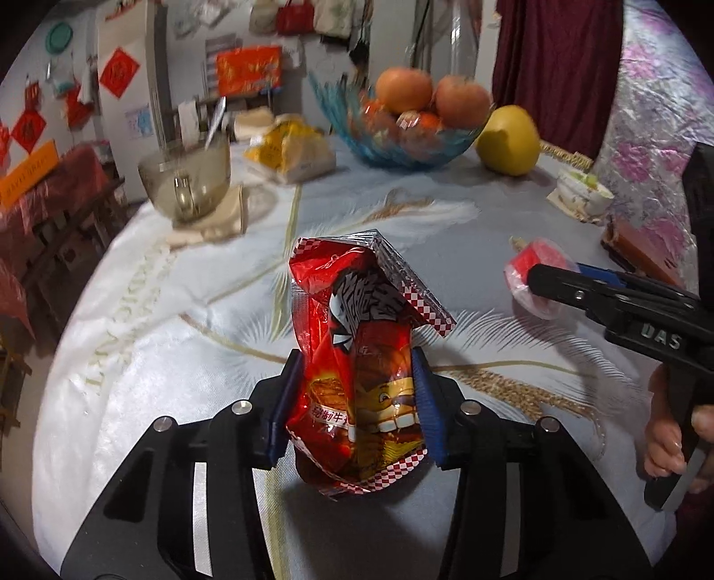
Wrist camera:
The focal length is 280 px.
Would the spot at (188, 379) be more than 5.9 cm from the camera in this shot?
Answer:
Yes.
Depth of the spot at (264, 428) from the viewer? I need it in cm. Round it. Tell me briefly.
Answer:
It's 7 cm away.
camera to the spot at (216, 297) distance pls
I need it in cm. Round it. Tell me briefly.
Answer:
Around 18 cm.
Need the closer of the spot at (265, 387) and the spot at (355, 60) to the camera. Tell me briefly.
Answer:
The spot at (265, 387) is closer.
